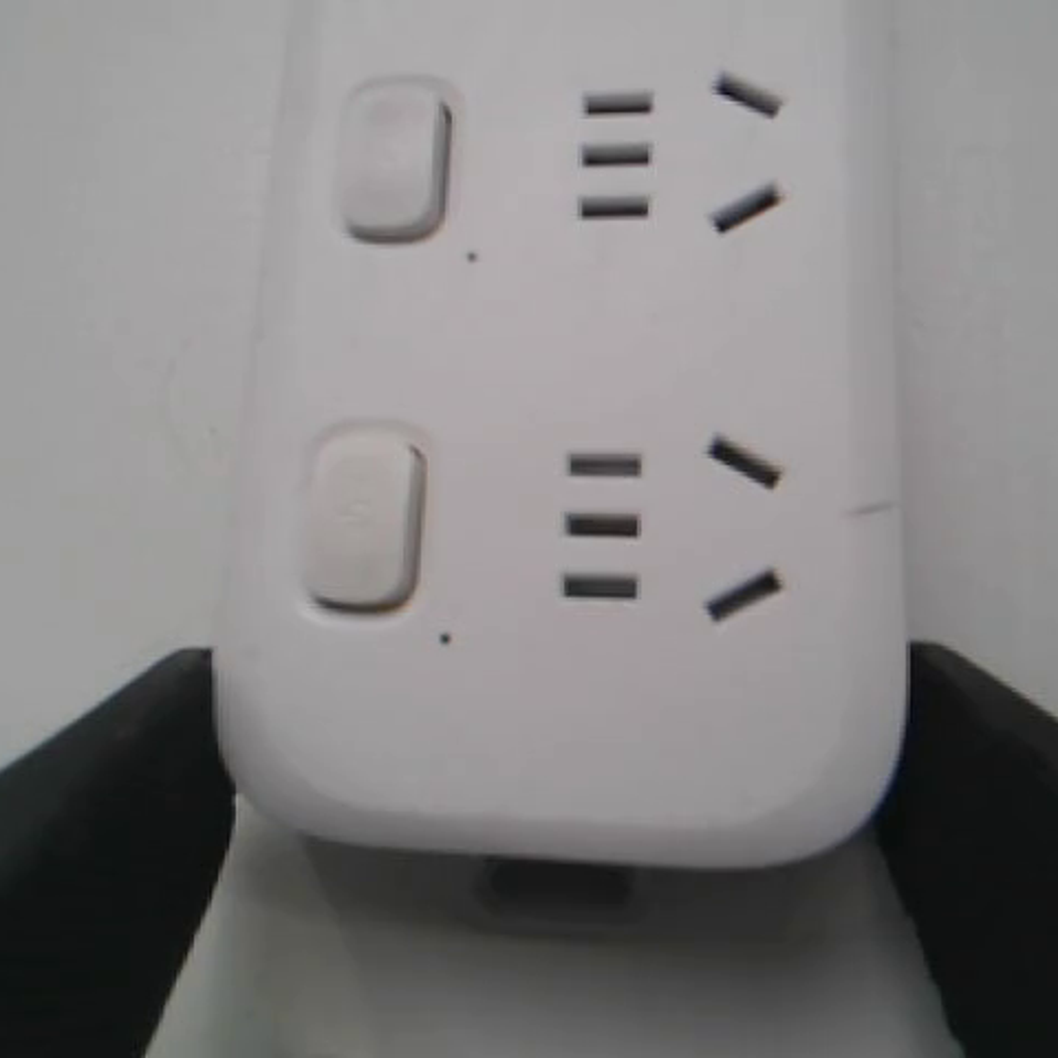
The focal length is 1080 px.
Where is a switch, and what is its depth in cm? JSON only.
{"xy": [393, 155], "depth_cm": 12.2}
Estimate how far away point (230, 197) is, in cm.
16.0
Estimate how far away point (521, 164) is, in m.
0.116
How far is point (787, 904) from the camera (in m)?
0.129
